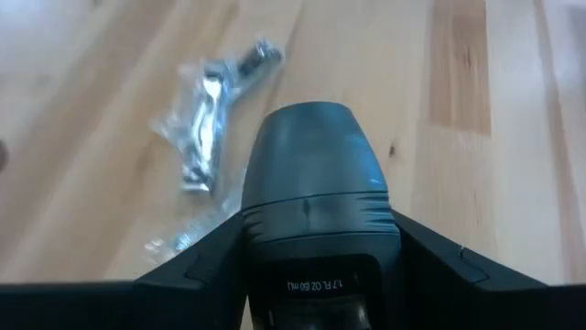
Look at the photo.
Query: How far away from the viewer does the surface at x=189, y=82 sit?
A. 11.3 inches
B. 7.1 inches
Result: B
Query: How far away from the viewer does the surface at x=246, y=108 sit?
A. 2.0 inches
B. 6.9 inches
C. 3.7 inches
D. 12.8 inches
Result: B
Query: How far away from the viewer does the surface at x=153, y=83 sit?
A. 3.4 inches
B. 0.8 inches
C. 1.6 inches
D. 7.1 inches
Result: D
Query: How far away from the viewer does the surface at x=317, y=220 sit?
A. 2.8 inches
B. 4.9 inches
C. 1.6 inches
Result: A
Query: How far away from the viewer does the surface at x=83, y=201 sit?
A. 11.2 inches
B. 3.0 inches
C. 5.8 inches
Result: C
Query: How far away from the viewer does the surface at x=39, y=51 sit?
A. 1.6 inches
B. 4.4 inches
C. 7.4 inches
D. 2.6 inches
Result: C
